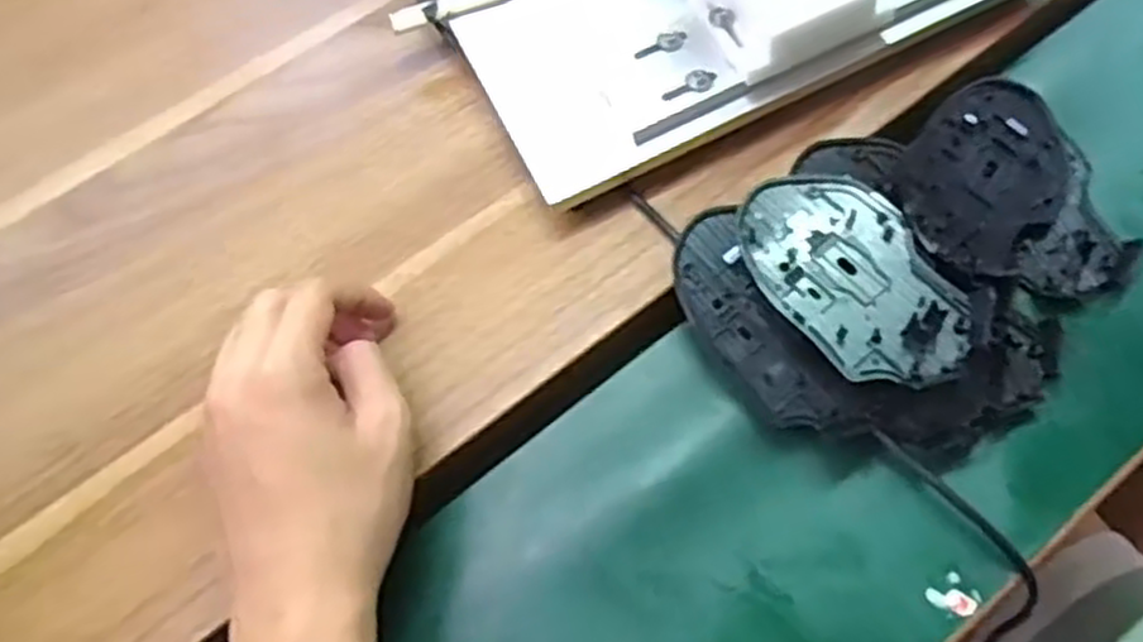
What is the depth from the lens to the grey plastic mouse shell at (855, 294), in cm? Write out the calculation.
Edges: (762, 184), (955, 377)
Actual span parallel to the image plane ≈ 12.2 cm
Span in pixels = √((955 - 762)² + (377 - 184)²) = 273 px
Focal length ≈ 910 px
Depth = focal length × actual span / span in pixels = 910 × 12.2 / 273 = 40.7 cm
